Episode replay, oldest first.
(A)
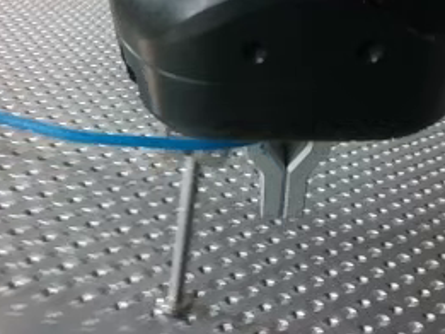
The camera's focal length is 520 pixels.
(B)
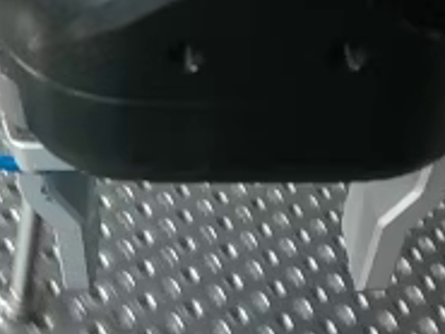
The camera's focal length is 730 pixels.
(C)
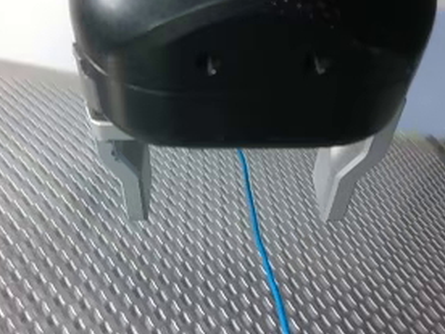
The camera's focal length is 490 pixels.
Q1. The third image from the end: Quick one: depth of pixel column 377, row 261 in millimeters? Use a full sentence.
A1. The camera sees pixel column 377, row 261 at a depth of 347 millimetres.

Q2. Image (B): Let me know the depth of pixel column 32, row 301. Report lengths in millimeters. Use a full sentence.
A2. From where the picture was taken, pixel column 32, row 301 is about 271 millimetres away.

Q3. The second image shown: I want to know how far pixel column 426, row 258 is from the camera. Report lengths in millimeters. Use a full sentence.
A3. Pixel column 426, row 258 has a depth from the camera of 375 millimetres.

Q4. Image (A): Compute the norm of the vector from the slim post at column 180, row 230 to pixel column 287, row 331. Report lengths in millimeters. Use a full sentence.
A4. The vector from the slim post at column 180, row 230 to pixel column 287, row 331 has a length of 88 millimetres.

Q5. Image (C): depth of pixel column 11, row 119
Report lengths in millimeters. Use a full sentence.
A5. Measured from the camera, pixel column 11, row 119 is 606 millimetres away.

